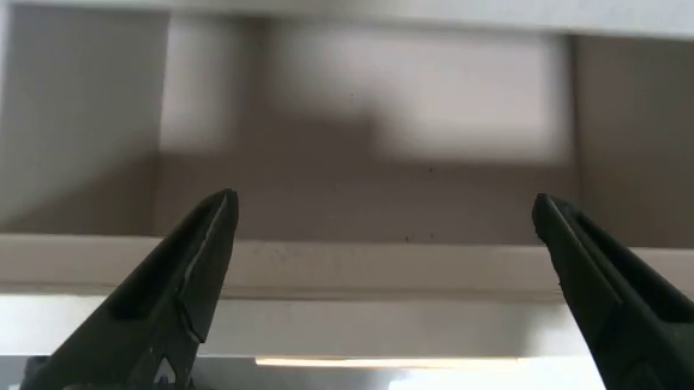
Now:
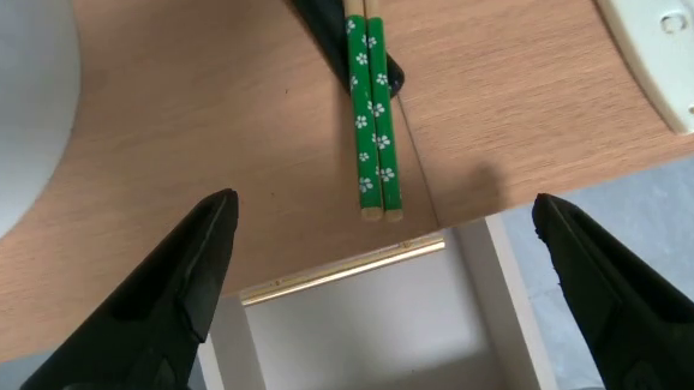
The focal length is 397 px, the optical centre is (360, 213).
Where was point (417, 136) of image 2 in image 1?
out of view
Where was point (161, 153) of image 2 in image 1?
out of view
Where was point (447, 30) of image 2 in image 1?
out of view
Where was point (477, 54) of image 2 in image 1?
out of view
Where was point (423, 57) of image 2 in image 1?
out of view
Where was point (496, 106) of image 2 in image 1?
out of view
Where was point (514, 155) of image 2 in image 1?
out of view
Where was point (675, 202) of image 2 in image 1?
out of view
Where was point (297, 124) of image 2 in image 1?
out of view
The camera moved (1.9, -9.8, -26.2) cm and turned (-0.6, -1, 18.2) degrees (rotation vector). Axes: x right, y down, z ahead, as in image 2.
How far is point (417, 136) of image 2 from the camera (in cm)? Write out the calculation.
Same point in image 1: out of view, so can't triangulate
Estimated depth ~ 16.9 cm
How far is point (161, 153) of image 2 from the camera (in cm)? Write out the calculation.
Same point in image 1: out of view, so can't triangulate
Estimated depth ~ 16.6 cm
